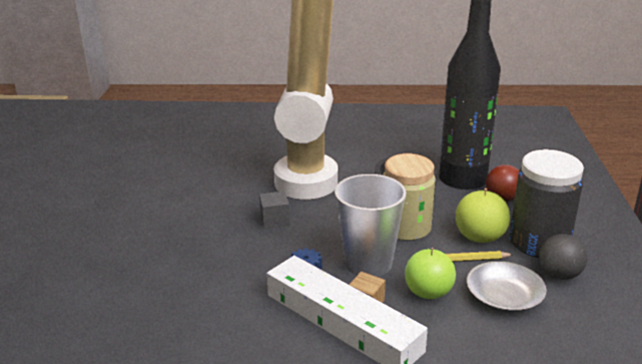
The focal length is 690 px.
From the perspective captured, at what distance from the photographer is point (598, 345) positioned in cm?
76.1

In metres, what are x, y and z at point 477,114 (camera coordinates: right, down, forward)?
(0.227, -0.097, 0.999)

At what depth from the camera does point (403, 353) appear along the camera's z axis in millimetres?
713

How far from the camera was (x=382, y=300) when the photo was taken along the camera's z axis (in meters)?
0.823

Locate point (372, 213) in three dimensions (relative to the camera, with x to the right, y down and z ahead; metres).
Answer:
(0.060, 0.037, 0.810)

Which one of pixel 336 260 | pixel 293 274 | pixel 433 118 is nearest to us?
pixel 293 274

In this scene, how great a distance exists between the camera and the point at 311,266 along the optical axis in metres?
0.835

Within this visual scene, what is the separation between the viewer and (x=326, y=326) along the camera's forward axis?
0.783 meters

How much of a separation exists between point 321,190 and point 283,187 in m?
0.056

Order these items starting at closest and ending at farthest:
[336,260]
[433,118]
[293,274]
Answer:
[293,274] → [336,260] → [433,118]

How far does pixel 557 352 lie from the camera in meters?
0.752

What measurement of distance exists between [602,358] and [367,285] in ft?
0.875

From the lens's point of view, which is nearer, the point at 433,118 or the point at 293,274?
the point at 293,274

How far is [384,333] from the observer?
730 millimetres

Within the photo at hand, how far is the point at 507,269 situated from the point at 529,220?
0.233 ft

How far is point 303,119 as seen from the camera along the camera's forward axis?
979 mm

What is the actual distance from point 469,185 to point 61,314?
0.604 meters

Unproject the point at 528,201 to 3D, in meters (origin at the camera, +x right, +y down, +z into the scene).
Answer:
(0.263, 0.024, 0.872)

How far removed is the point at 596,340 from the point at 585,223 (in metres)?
0.249

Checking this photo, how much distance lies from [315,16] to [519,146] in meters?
0.469

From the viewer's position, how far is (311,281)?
80.9 cm

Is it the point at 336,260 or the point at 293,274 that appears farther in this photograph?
the point at 336,260
